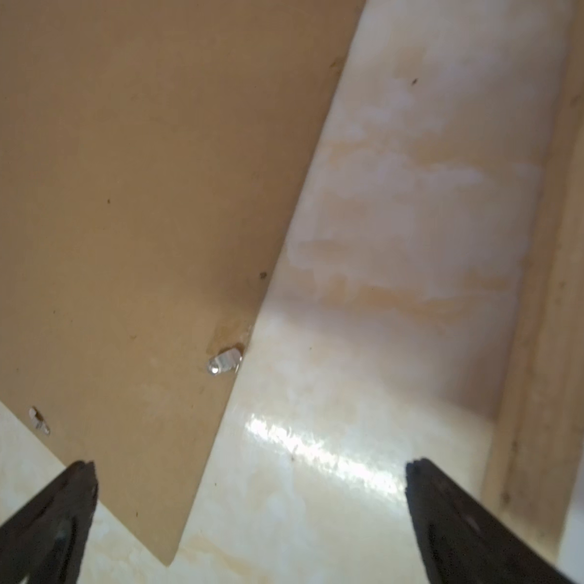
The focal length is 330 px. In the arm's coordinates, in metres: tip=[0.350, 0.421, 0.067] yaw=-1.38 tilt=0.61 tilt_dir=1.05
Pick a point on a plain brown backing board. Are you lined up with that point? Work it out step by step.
Plain brown backing board: at (129, 122)
Going straight down, the gripper lands at: (302, 407)
Error right in the picture ≈ -0.092 m
Error up in the picture ≈ 0.126 m
Picture right, in the arm's axes = (cos(yaw), sin(yaw)) = (cos(-1.38), sin(-1.38)) = (0.190, -0.982)
Picture up, in the arm's axes = (-sin(yaw), cos(yaw)) = (0.982, 0.190)
Move = error right × picture right + error up × picture up = -0.092 × (0.190, -0.982) + 0.126 × (0.982, 0.190) = (0.106, 0.114) m
Goal = tip + move = (0.350, 0.421) + (0.106, 0.114) = (0.456, 0.535) m
Distance to move = √(0.106² + 0.114²) = 0.156 m
Lined up (within 0.02 m)? 0.156 ≥ 0.02, so no
